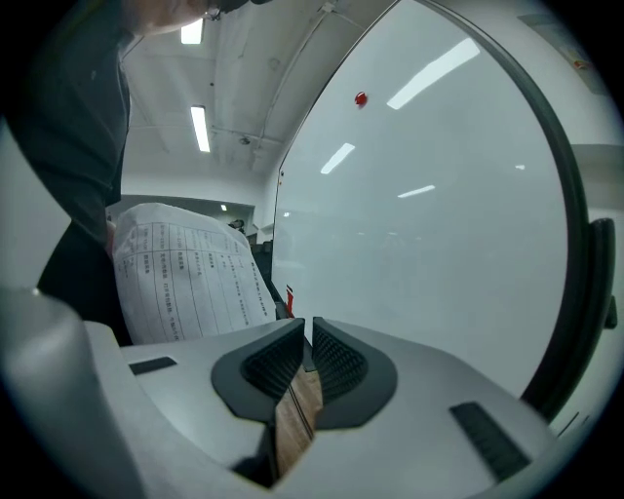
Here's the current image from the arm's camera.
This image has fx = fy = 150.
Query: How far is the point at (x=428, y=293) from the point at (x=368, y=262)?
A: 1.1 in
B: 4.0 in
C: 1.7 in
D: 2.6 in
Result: B
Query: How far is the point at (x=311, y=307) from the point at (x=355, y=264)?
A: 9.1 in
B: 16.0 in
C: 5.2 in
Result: A
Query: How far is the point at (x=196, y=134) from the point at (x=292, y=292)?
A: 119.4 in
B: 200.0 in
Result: A
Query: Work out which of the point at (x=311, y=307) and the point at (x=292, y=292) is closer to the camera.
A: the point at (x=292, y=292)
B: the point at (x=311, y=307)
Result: B
